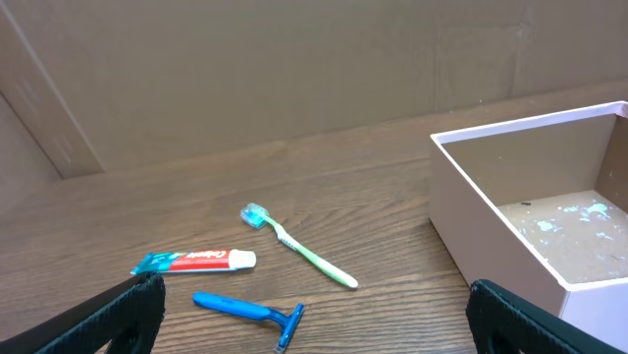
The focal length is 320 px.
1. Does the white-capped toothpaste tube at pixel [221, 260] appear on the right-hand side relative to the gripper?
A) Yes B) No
B
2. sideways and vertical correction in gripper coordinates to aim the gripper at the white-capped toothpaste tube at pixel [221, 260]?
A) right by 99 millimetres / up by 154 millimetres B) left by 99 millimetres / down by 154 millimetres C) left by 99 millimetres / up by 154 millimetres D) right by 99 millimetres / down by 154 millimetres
B
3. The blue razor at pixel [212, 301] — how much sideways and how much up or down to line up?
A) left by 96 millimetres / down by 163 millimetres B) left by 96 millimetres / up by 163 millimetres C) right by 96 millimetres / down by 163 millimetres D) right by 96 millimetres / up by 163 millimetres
A
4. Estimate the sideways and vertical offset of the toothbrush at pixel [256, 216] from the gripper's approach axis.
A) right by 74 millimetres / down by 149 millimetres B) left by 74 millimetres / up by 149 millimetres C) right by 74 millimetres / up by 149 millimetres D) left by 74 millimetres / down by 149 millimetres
D
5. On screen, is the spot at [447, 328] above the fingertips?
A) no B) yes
A
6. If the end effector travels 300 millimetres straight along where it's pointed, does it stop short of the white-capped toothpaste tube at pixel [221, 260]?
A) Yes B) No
B
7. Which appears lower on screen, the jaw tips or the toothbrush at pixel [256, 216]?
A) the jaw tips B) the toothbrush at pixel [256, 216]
A
